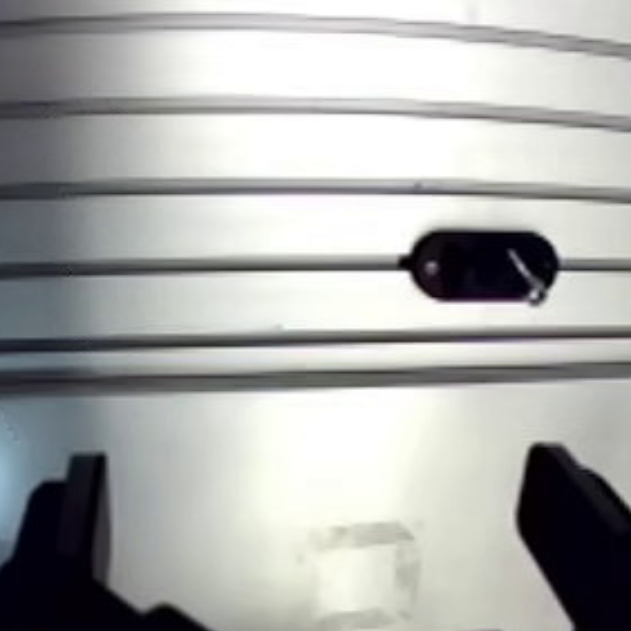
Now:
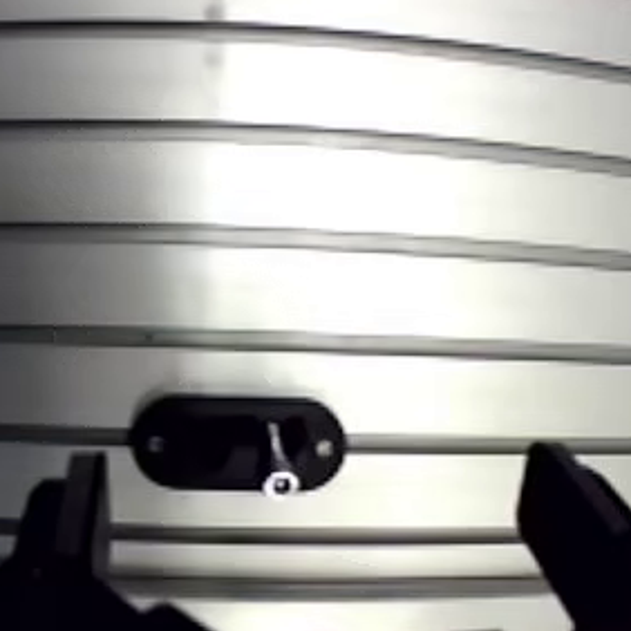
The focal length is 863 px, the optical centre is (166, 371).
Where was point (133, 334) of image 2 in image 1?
[405, 184]
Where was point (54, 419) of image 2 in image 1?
[344, 250]
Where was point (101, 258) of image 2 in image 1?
[378, 126]
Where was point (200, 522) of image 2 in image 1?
[456, 325]
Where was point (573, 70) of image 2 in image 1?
out of view
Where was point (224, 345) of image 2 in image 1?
[475, 192]
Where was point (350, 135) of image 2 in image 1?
[559, 38]
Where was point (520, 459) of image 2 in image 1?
out of view
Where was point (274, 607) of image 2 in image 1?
[502, 390]
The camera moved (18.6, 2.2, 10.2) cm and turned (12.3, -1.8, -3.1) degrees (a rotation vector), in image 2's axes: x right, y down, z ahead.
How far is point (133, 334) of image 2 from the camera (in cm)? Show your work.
In image 1: (405, 184)
Lens distortion: too large to triangulate
Estimated depth ~ 41.9 cm
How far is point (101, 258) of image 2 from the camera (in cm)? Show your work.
In image 1: (378, 126)
Lens distortion: too large to triangulate
Estimated depth ~ 40.8 cm
